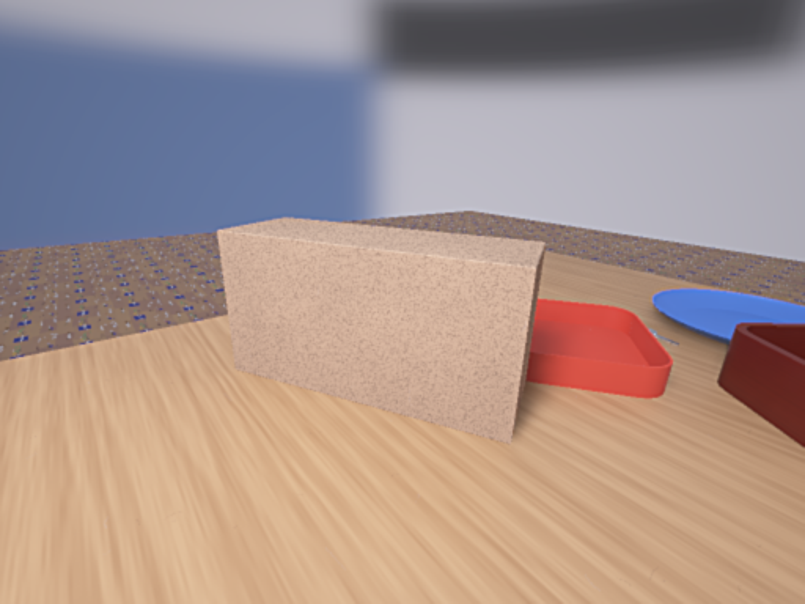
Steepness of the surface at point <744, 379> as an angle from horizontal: 90°
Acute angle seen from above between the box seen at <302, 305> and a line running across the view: 22°
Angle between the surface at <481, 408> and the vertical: 0°
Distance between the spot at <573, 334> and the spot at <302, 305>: 32.2 cm
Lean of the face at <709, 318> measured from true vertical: 90°
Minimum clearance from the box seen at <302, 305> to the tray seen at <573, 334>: 0.7 cm
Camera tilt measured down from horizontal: 20°
